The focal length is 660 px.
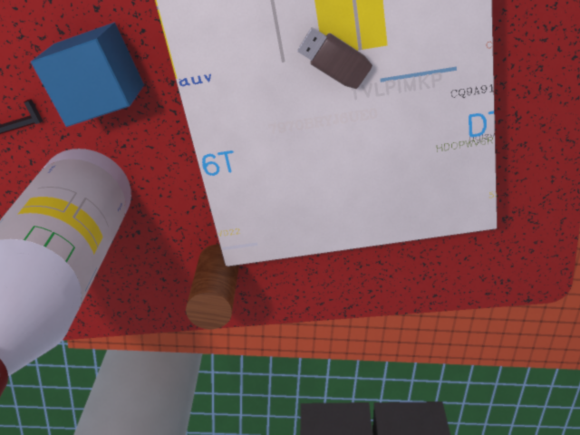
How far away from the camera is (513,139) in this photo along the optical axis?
15.17 inches

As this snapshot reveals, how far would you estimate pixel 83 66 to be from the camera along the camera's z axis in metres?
0.33

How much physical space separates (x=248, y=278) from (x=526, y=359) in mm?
211

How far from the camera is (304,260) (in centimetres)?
43.0

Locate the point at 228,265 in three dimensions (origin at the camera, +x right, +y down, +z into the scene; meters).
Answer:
(-0.038, 0.030, 0.409)

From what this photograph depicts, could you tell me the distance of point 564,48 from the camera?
35.8 cm

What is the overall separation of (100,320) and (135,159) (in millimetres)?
127

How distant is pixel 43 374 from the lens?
4.474 feet

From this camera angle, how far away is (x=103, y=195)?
1.205 feet

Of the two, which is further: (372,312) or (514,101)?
(372,312)

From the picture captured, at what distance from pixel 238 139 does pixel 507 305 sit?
22.1 cm

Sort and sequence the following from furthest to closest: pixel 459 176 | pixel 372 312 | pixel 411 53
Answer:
pixel 372 312 > pixel 459 176 > pixel 411 53

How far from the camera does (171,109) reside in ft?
1.25

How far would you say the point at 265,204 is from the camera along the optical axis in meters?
0.38

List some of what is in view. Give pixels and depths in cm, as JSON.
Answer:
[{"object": "cylinder", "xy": [212, 290], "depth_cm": 38.1}, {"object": "bottle", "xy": [25, 281], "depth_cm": 28.6}, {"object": "plug", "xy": [335, 58], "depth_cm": 33.2}, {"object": "cube", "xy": [89, 74], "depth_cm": 33.4}, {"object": "hex key", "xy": [18, 122], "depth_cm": 38.2}, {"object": "book", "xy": [333, 138], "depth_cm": 36.2}]

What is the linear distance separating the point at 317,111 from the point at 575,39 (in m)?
0.15

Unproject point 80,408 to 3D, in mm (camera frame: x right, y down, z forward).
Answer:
(-445, 405, 1409)

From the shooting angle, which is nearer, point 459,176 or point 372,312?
point 459,176
